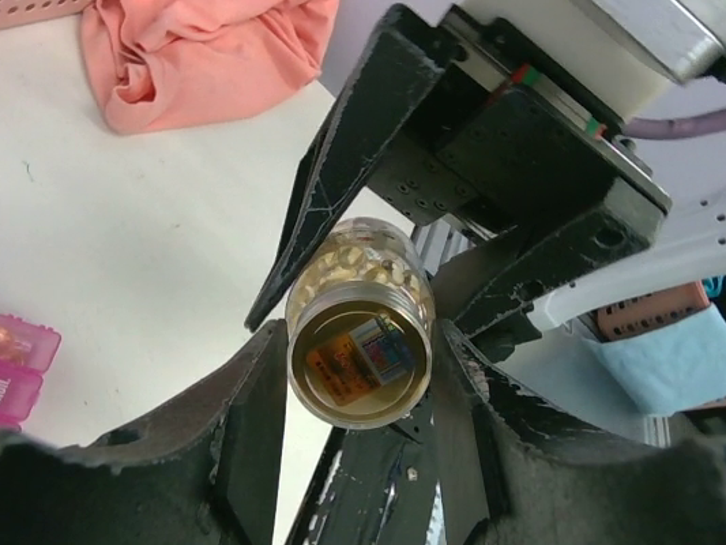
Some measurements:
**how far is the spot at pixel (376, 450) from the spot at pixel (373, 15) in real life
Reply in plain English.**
The 3D distance between the spot at pixel (373, 15) and the spot at pixel (376, 450) comes to 50.4 centimetres.

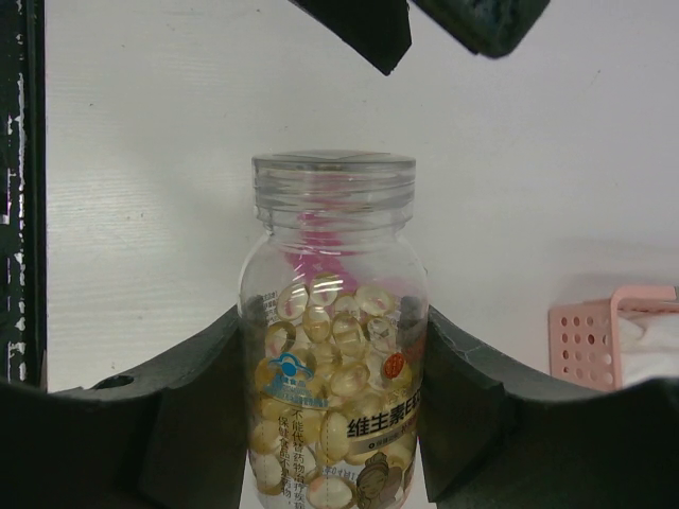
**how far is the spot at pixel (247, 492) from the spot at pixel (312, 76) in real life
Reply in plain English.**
The 3D distance between the spot at pixel (312, 76) and the spot at pixel (247, 492) comes to 35.7 centimetres.

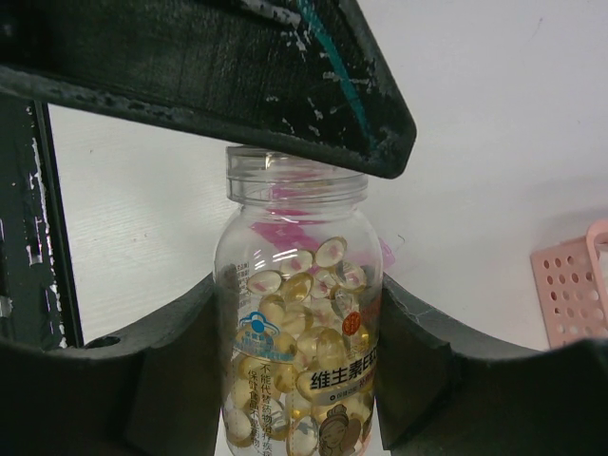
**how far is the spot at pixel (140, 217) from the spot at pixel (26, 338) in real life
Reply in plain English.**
The 3D distance between the spot at pixel (26, 338) and the spot at pixel (140, 217) comes to 14.0 centimetres.

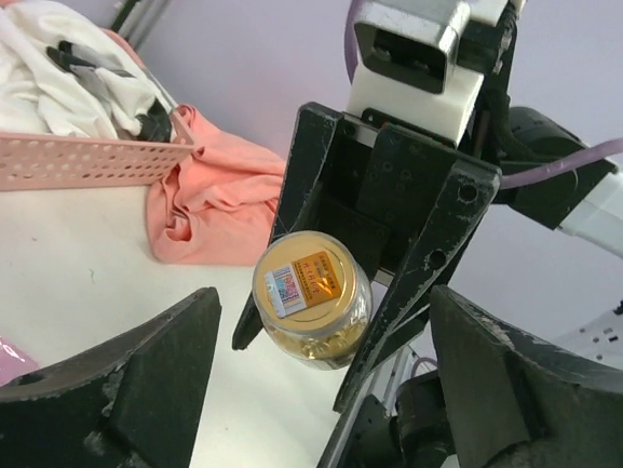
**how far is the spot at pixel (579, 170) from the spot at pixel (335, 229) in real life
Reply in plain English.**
The 3D distance between the spot at pixel (335, 229) and the spot at pixel (579, 170) comes to 16.3 centimetres.

